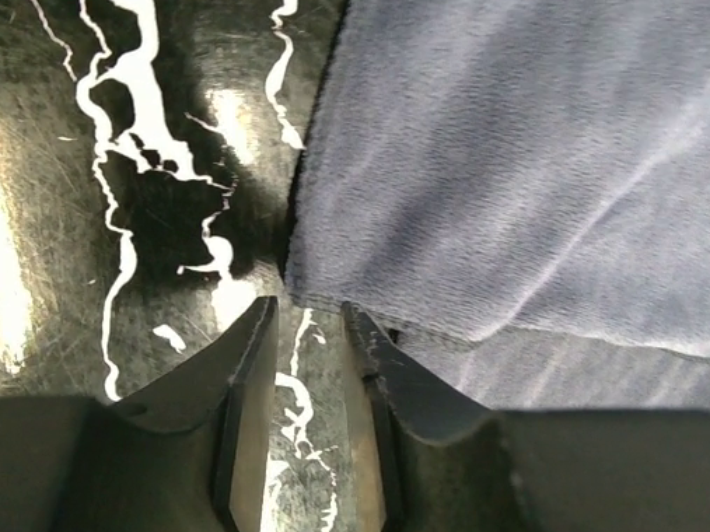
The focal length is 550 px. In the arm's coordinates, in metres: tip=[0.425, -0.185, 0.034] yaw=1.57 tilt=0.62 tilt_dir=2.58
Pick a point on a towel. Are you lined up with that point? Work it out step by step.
Towel: at (532, 161)
Going straight down, the gripper lands at: (285, 285)
Gap right in the image: about 0.086 m
Gap up in the image: about 0.034 m
Image right, in the arm's axes = (cos(yaw), sin(yaw)) = (cos(1.57), sin(1.57)) = (0.001, 1.000)
Image up, in the arm's axes = (-sin(yaw), cos(yaw)) = (-1.000, 0.001)
Move = gap right * image right + gap up * image up = 0.086 * (0.001, 1.000) + 0.034 * (-1.000, 0.001) = (-0.034, 0.086) m
New position = tip + move = (0.425, -0.185) + (-0.034, 0.086) = (0.391, -0.099) m
Length of the move = sqrt((-0.034)^2 + 0.086^2) = 0.092 m
Lined up (within 0.02 m)? 0.092 >= 0.02, so no
